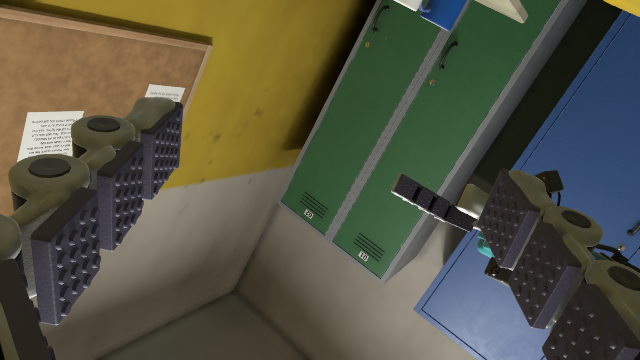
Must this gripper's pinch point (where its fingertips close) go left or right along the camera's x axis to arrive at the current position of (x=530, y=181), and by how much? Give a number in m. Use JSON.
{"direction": "right", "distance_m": 0.058}

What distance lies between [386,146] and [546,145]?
566 millimetres

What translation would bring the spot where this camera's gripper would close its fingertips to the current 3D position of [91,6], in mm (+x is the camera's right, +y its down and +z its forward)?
(-551, -413, 993)

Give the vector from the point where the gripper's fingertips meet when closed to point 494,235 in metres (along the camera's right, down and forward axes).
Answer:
(0.049, 0.019, 0.000)

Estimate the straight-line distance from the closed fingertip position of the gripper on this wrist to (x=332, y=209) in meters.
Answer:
1.87

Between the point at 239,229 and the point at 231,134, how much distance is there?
728 mm

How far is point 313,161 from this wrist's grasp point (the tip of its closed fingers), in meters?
1.88

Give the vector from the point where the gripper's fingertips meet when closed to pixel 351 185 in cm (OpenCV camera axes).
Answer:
(12.3, 2.4, 180.8)

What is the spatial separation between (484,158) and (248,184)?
1094mm

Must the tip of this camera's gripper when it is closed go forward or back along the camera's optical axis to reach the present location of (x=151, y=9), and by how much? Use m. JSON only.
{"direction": "forward", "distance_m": 1.132}

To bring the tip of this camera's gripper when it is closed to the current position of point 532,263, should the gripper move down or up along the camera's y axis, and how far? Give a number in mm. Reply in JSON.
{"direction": "down", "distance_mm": 23}

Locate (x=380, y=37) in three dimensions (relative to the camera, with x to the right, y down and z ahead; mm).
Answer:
(230, -543, 1822)

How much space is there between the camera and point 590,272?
11.0cm

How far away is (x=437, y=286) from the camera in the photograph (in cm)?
186.4

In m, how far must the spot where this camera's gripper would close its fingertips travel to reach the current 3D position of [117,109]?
1.37

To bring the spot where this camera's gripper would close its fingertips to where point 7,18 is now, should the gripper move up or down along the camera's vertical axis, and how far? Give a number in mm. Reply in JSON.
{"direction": "up", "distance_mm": 335}

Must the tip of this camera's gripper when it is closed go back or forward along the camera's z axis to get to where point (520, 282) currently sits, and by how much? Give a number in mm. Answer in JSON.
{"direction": "back", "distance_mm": 19}

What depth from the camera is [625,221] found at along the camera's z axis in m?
1.51

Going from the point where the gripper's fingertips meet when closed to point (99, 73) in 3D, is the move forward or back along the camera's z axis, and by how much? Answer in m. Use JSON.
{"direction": "forward", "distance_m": 1.102}

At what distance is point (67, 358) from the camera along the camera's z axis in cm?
192.9
